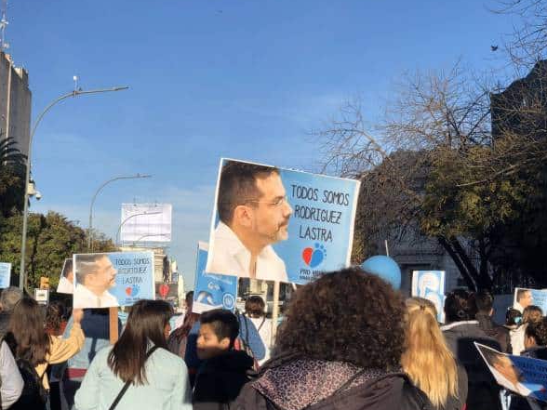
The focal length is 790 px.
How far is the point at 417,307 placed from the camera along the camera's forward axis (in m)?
4.41

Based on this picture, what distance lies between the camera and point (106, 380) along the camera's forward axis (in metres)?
4.48

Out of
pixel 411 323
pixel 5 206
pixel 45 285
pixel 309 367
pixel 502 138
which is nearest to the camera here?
pixel 309 367

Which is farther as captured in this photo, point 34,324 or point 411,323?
point 34,324

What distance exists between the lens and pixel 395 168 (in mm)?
25227

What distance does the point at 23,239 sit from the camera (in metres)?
26.7

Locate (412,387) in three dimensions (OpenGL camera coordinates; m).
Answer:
(0.45, -0.58, -2.51)

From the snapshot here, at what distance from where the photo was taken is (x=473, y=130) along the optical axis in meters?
25.1

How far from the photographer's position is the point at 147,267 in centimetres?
997

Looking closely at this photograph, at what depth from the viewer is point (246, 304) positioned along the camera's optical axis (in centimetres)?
852

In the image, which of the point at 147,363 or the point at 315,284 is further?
the point at 147,363

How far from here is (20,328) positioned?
609 centimetres

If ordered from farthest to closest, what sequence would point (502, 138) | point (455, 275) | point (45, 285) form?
point (455, 275) > point (45, 285) > point (502, 138)

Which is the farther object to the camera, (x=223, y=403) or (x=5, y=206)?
(x=5, y=206)

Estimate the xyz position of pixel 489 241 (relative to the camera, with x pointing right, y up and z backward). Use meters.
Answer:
(7.98, -1.34, -28.89)

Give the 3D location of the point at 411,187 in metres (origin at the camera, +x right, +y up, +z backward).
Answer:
(4.62, 0.59, -26.27)

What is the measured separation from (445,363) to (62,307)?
557 cm

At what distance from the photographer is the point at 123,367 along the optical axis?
4444mm

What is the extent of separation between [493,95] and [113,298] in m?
17.9

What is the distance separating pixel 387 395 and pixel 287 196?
4562mm

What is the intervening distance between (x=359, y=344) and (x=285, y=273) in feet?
13.9

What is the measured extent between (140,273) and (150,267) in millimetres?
209

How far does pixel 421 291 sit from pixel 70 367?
867 centimetres
